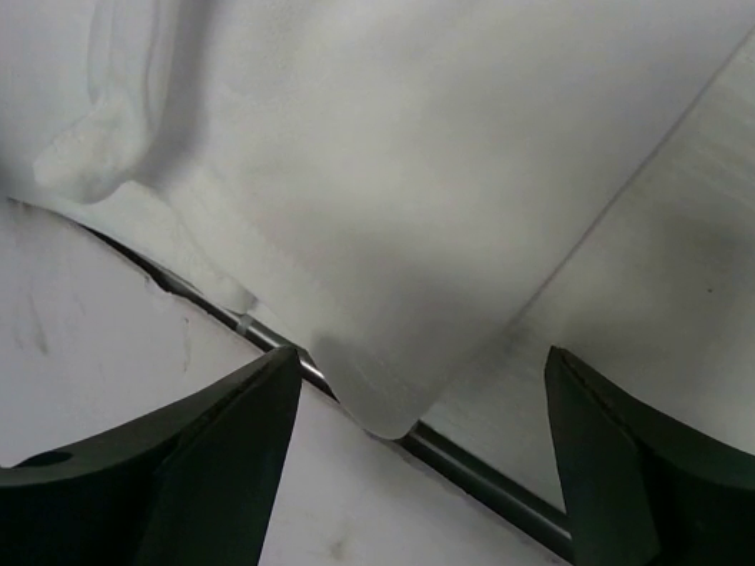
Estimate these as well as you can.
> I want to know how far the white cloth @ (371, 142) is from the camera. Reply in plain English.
Maybe 13.8 centimetres.
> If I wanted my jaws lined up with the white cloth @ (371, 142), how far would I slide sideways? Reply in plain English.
Roughly 1.3 centimetres left.
